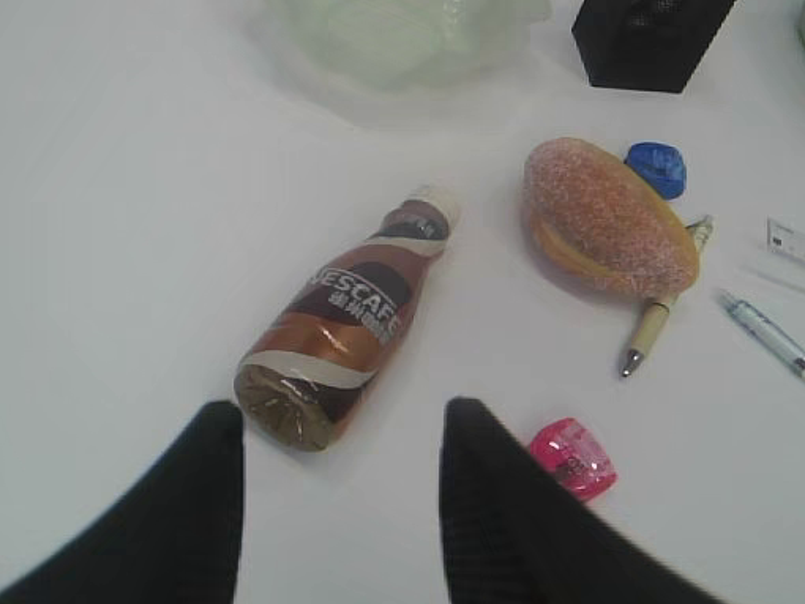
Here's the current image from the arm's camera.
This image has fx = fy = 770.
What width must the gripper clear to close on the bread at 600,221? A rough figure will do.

About 64 millimeters.

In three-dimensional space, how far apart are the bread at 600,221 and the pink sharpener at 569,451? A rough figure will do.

About 125 millimeters.

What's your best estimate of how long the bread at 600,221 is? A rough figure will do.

About 107 millimeters.

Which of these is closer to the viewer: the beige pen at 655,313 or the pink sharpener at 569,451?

The pink sharpener.

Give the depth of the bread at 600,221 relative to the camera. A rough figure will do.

About 418 millimeters.

